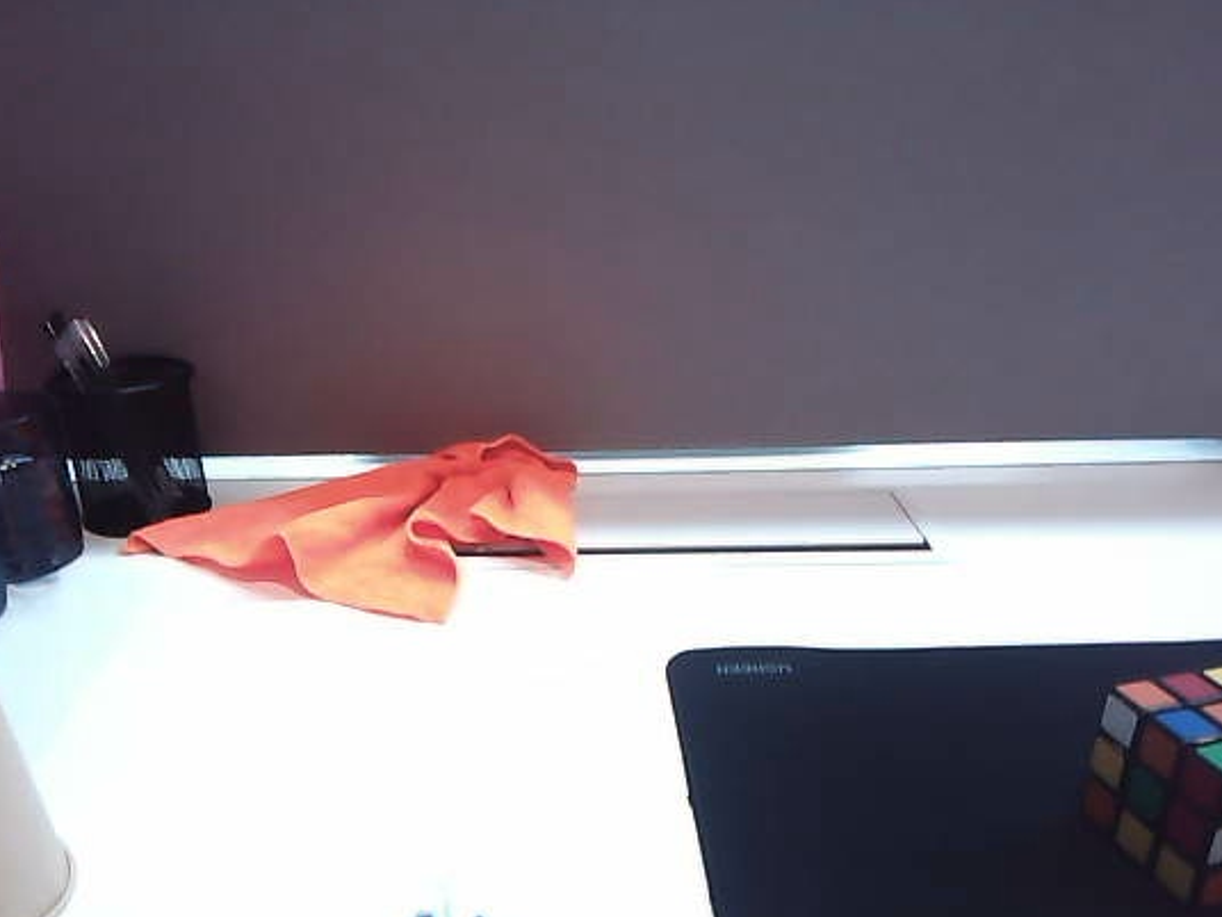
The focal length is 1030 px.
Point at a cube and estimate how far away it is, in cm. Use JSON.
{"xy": [1170, 790], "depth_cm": 35.9}
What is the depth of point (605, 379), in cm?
71.3
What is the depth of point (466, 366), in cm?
71.1
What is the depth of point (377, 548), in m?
0.610
